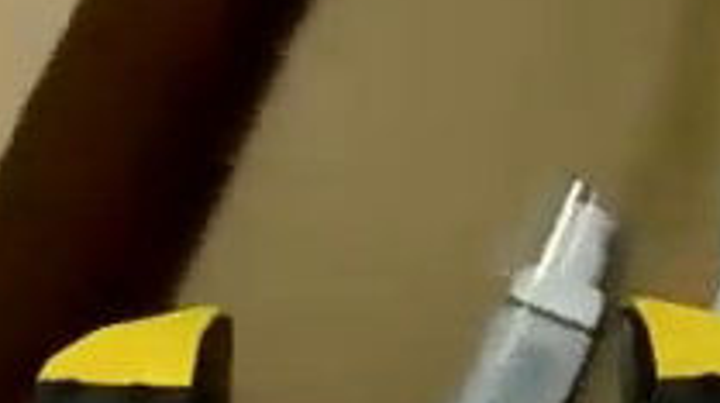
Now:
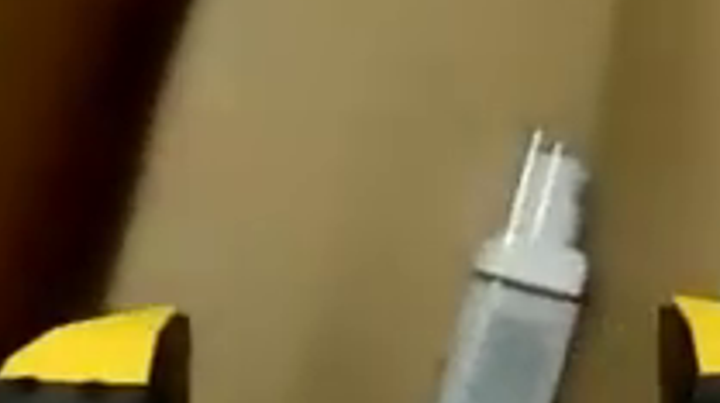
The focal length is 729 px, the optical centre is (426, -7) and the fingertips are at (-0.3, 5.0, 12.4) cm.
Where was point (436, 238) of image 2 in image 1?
[476, 265]
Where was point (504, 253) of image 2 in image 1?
[533, 284]
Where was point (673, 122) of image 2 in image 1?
[691, 182]
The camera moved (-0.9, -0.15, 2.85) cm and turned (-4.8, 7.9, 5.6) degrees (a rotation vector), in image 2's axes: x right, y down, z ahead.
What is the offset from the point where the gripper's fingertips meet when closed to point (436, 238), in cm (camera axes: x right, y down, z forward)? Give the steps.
In image 1: (476, 265)
Lens distortion: too large to triangulate
Depth by eye: about 19.2 cm
Right of the camera: about 0.3 cm
Down from the camera: about 6.7 cm
From the fingertips = (right, down, depth) - fingertips = (0.3, 6.7, 19.2) - (-0.3, 5.0, 12.4) = (0.6, 1.7, 6.8) cm
Would the fingertips close on that exact spot? no
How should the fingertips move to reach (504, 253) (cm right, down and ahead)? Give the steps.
In image 1: (533, 284)
Lens distortion: too large to triangulate
Depth by eye: about 16.9 cm
Right of the camera: about 1.9 cm
Down from the camera: about 6.3 cm
From the fingertips = (right, down, depth) - fingertips = (1.9, 6.3, 16.9) - (-0.3, 5.0, 12.4) = (2.2, 1.3, 4.5) cm
Would the fingertips close on that exact spot? no
